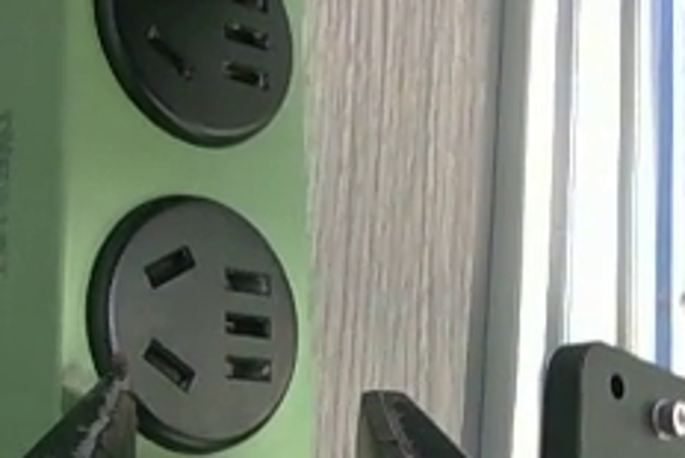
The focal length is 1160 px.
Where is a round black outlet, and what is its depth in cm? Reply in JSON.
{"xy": [190, 13], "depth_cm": 17.0}
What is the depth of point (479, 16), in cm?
27.5
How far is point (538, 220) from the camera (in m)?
0.28
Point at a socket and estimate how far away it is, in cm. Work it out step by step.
Location: (190, 294)
Endpoints: (123, 218), (265, 422)
Apparent span = sqrt((265 - 123)**2 + (422 - 218)**2) = 249 px
Actual span ~ 3.6 cm
Distance from the camera = focal length * actual span / apparent span = 1160 * 3.6 / 249 = 16.8 cm
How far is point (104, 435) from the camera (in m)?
0.12
